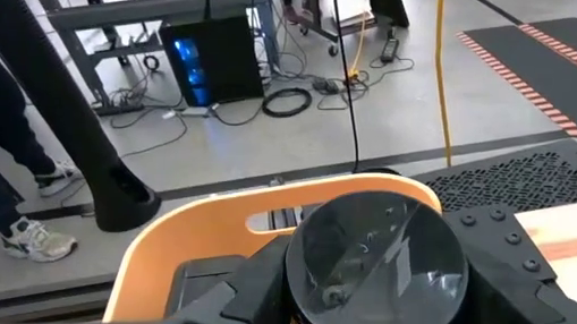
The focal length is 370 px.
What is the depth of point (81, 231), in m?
1.503
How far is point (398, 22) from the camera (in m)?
2.850
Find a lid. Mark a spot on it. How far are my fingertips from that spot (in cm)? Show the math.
Where the fingertips would meet: at (372, 250), depth ≈ 10.9 cm
Lid: at (376, 261), depth ≈ 8.6 cm
Ahead = object depth − fingertip depth = 8.6 − 10.9 = -2.3 cm
Right of the fingertips ≈ -0.1 cm
Down from the fingertips ≈ -0.1 cm
Distance = √(ahead² + right² + down²) = √((-2.3)² + (-0.1)² + (-0.1)²) = 2.3 cm
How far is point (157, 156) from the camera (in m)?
1.881
